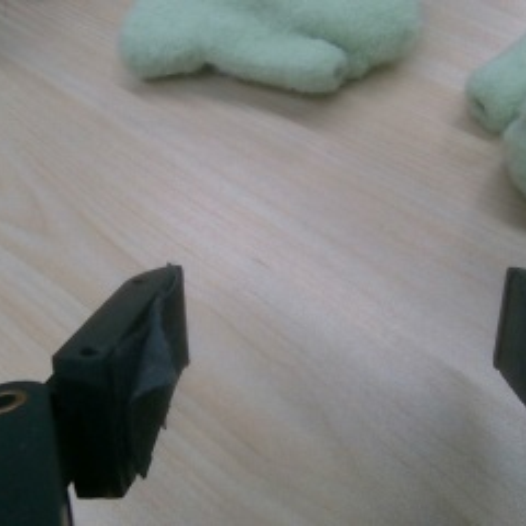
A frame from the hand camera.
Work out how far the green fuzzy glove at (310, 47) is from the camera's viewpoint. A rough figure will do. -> 19 centimetres
